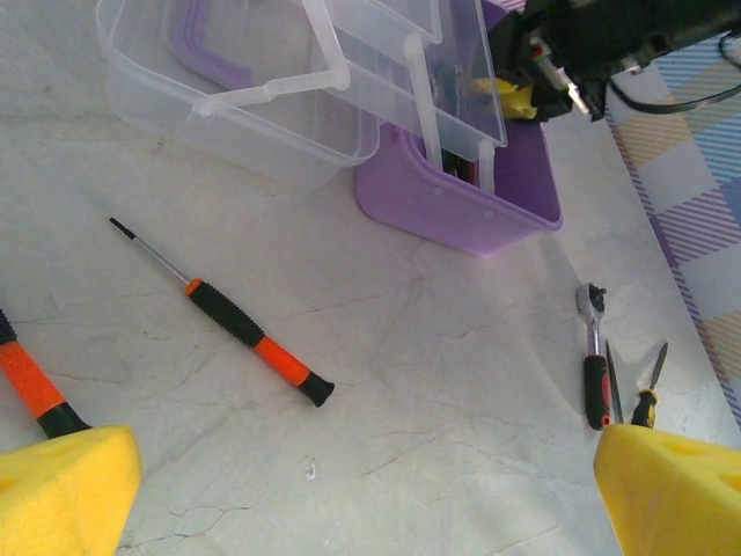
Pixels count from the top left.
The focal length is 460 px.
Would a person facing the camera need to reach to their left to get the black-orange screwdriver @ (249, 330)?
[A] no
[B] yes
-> A
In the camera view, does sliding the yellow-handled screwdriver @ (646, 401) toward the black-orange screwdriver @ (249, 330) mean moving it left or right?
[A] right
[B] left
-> B
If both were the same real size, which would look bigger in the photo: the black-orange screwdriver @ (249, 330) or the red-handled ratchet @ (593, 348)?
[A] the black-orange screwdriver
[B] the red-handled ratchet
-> A
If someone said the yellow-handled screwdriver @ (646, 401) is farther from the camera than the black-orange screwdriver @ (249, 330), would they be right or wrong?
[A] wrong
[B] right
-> B
